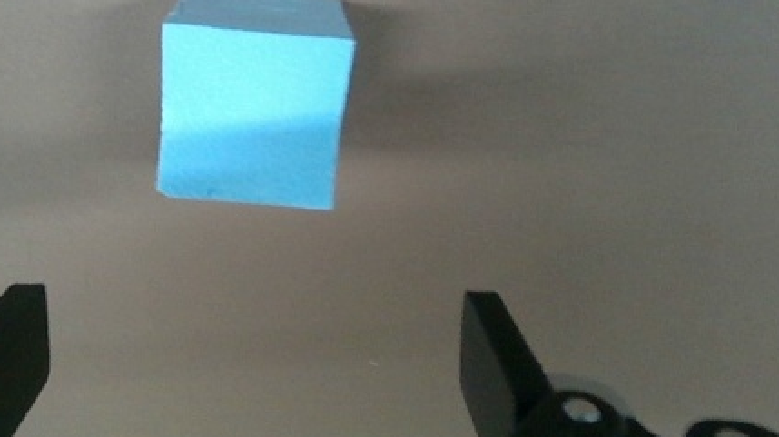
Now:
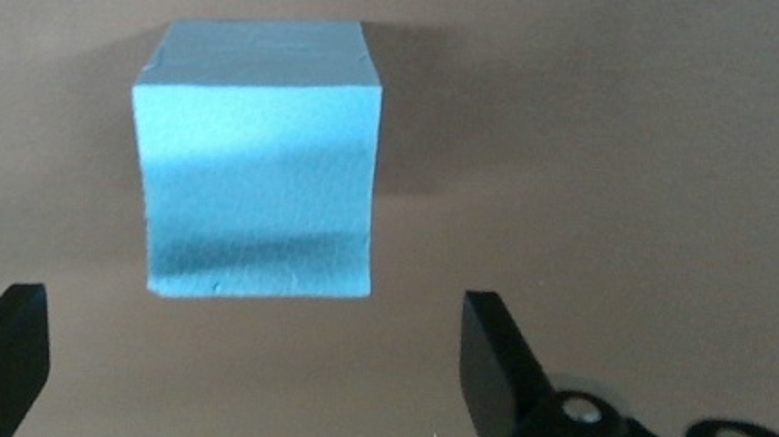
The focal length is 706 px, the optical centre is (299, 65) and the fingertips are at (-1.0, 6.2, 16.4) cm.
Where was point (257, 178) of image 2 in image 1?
[251, 105]
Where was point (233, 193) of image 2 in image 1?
[231, 115]
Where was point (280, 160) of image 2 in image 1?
[270, 92]
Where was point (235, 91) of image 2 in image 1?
[241, 34]
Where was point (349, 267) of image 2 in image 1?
[318, 184]
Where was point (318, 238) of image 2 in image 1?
[296, 158]
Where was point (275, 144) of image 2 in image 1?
[268, 78]
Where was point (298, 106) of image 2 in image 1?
[289, 50]
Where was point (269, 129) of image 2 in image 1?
[265, 66]
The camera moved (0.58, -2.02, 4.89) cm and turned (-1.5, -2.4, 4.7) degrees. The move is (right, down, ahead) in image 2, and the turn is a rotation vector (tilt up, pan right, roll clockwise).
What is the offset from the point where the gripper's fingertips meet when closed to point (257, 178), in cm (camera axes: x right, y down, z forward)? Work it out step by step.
Match in image 1: (251, 105)
Lens distortion: small
Without the rotation = (251, 105) rotated by (1.5, 2.4, -4.7) degrees = (283, 89)
Parallax in y = 89 - 178 = -89 px
Pixels from centre = 89 - 65 = 24 px
Depth = (focal length × move down - pixels from centre × move ahead) / parallax = (706 × (-2.02) - 24 × 4.89) / (-89) = (-1426.12 - 117.36) / (-89) = -1543.48 / (-89) = 17.3 cm
Right of the camera = (x - centre x) × depth / focal length = (257 - 299) × 17.3 / 706 = -1.0 cm
Down from the camera = (y - centre y) × depth / focal length = (178 - 65) × 17.3 / 706 = 2.8 cm
Offset = (right, down, depth) - fingertips = (-1.0, 2.8, 17.3) - (-1.0, 6.2, 16.4) = (0.0, -3.4, 0.9) cm
Would closing now pinch that exact spot? no
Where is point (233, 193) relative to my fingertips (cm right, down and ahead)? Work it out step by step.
Match in image 1: (231, 115)
Lens distortion: small
Without the rotation = (231, 115) rotated by (1.5, 2.4, -4.7) degrees = (264, 101)
Parallax in y = 101 - 193 = -92 px
Pixels from centre = 101 - 65 = 36 px
Depth = (focal length × move down - pixels from centre × move ahead) / parallax = (706 × (-2.02) - 36 × 4.89) / (-92) = (-1426.12 - 176.04) / (-92) = -1602.16 / (-92) = 17.4 cm
Right of the camera = (x - centre x) × depth / focal length = (233 - 299) × 17.4 / 706 = -1.6 cm
Down from the camera = (y - centre y) × depth / focal length = (193 - 65) × 17.4 / 706 = 3.2 cm
Offset = (right, down, depth) - fingertips = (-1.6, 3.2, 17.4) - (-1.0, 6.2, 16.4) = (-0.6, -3.0, 1.0) cm
Would closing now pinch that exact spot? no
